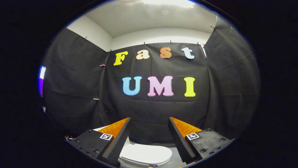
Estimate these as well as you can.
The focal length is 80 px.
the surface at (121, 106) z-depth = 1097mm
the surface at (107, 42) z-depth = 1847mm
the surface at (160, 53) z-depth = 1231mm
the surface at (213, 67) z-depth = 829mm
the surface at (112, 115) z-depth = 1120mm
the surface at (156, 77) z-depth = 1099mm
the surface at (130, 114) camera depth = 1037mm
dist the surface at (121, 106) to the surface at (112, 115) = 301mm
